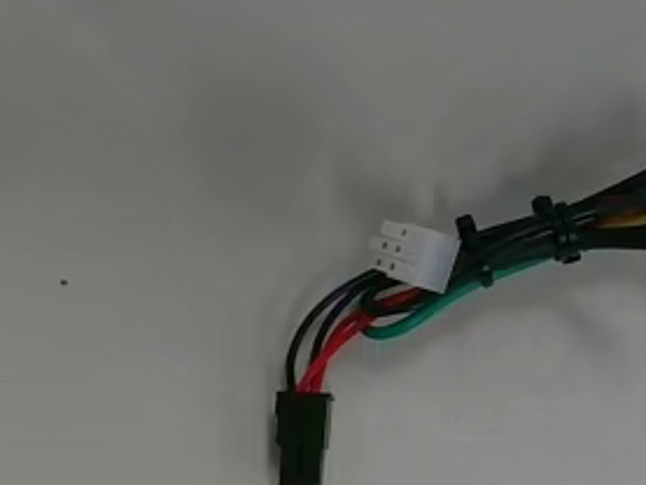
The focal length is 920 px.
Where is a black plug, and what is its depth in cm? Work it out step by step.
Position in the image: (299, 425)
Edges: (275, 438), (326, 442)
Apparent span = √((326 − 275)² + (442 − 438)²) = 51 px
True span ≈ 1.3 cm
Depth = focal length × true span ÷ apparent span = 920 × 1.3 ÷ 51 = 23.5 cm
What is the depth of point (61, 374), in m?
0.25
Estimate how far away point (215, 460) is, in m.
0.25
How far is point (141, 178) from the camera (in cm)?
25.9
